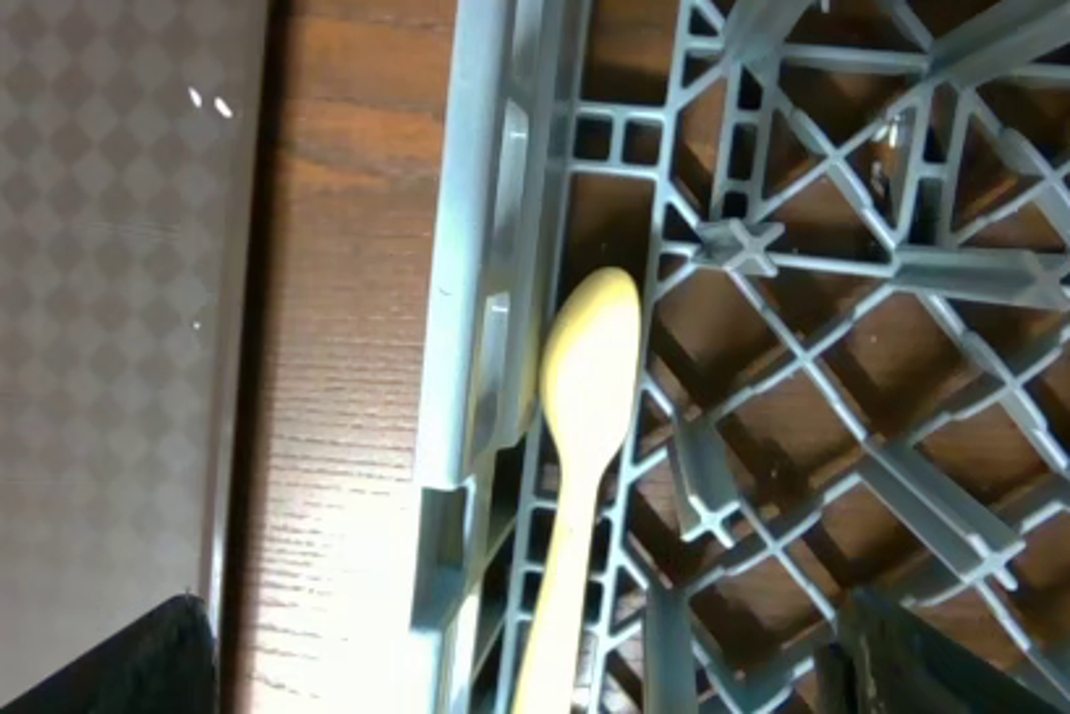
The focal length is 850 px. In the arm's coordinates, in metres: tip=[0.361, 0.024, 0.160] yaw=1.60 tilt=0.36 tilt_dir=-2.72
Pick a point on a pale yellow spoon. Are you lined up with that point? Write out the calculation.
Pale yellow spoon: at (587, 385)
Going straight down, the gripper lands at: (580, 441)
Offset right in the picture ≈ 0.001 m
Offset up in the picture ≈ 0.015 m
Picture right, in the arm's axes = (cos(yaw), sin(yaw)) = (cos(1.60), sin(1.60)) = (-0.029, 1.000)
Picture up, in the arm's axes = (-sin(yaw), cos(yaw)) = (-1.000, -0.029)
Move = offset right · picture right + offset up · picture up = 0.001 · (-0.029, 1.000) + 0.015 · (-1.000, -0.029) = (-0.015, 0.001) m
Goal = tip + move = (0.361, 0.024) + (-0.015, 0.001) = (0.346, 0.025) m
Length of the move = √((-0.015)² + 0.001²) = 0.015 m
Lined up (within 0.02 m)? 0.015 < 0.02, so yes
